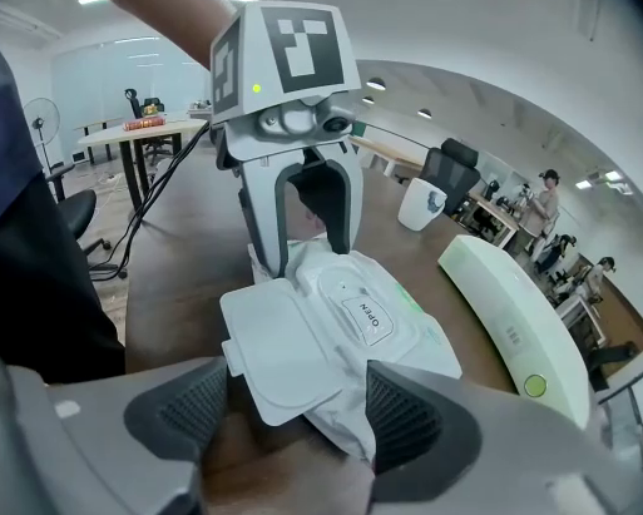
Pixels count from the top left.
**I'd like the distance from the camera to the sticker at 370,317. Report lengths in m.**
~0.137 metres.

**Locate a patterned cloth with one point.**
I can't tell, because I don't see any patterned cloth.

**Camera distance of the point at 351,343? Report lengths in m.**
~0.121 metres.

